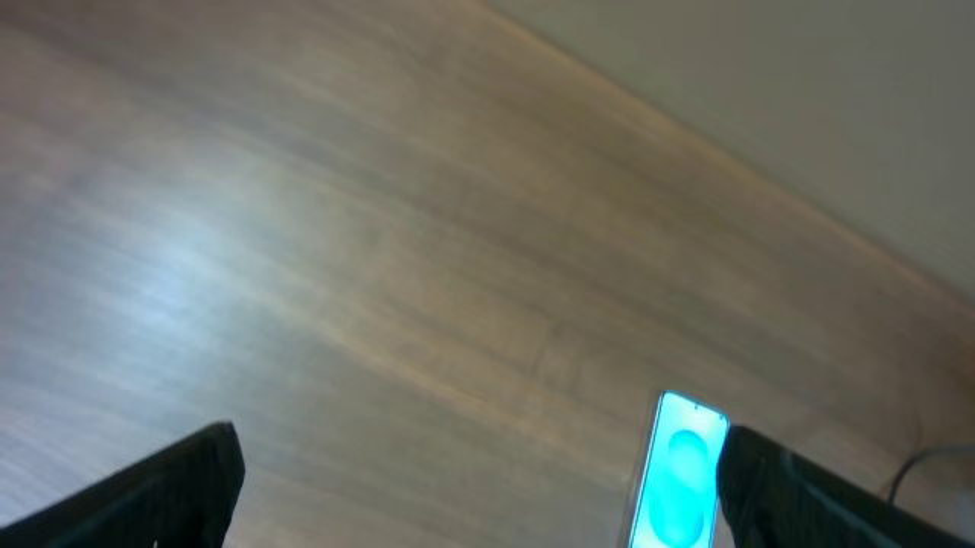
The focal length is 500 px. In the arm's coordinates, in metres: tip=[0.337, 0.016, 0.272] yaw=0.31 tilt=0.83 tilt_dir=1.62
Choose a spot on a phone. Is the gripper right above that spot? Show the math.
Phone: at (675, 509)
Going straight down, the gripper lands at: (376, 448)
Offset right in the image: about 0.241 m
Offset up in the image: about -0.045 m
Image right, in the arm's axes = (cos(yaw), sin(yaw)) = (cos(0.31), sin(0.31)) = (0.952, 0.305)
Image up, in the arm's axes = (-sin(yaw), cos(yaw)) = (-0.305, 0.952)
Move = offset right * image right + offset up * image up = 0.241 * (0.952, 0.305) + (-0.045) * (-0.305, 0.952) = (0.243, 0.031) m
Goal = tip + move = (0.337, 0.016) + (0.243, 0.031) = (0.580, 0.047) m
Length of the move = sqrt(0.243^2 + 0.031^2) = 0.245 m
Lined up (within 0.02 m)? 0.245 >= 0.02, so no
